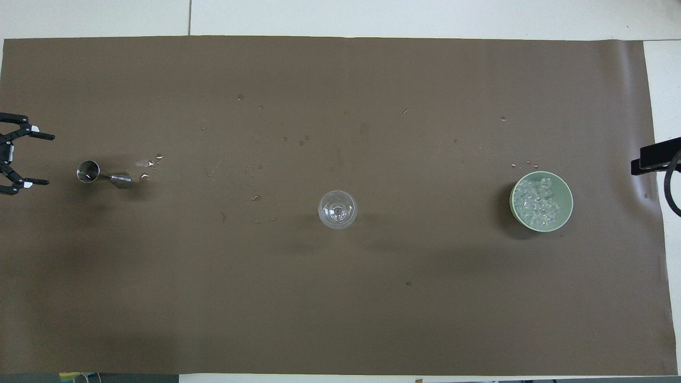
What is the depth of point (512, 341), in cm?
81.7
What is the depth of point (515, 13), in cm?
91.3
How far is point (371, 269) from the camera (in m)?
0.839
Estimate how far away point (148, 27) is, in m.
0.911
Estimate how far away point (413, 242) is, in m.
0.844
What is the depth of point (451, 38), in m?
0.899
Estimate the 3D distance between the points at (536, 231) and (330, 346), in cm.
53.7
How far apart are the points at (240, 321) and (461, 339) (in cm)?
49.9
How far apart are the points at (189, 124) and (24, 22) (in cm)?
50.8
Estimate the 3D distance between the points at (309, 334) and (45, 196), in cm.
69.3
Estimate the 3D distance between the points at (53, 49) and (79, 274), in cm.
56.4
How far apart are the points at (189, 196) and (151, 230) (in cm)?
11.6
